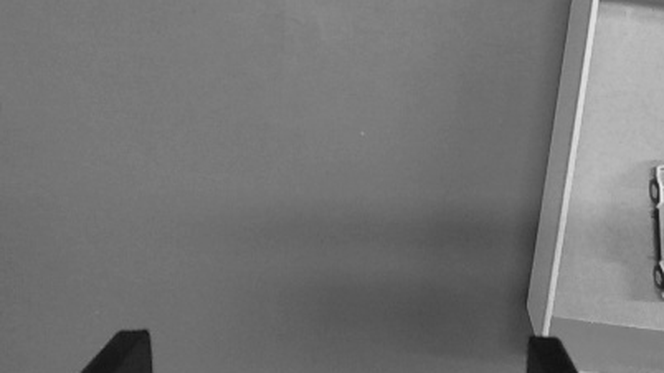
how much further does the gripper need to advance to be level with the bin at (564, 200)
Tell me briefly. 31.0 centimeters in the pointing direction.
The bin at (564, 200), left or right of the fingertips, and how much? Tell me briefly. Estimate: 14.6 centimeters to the right.
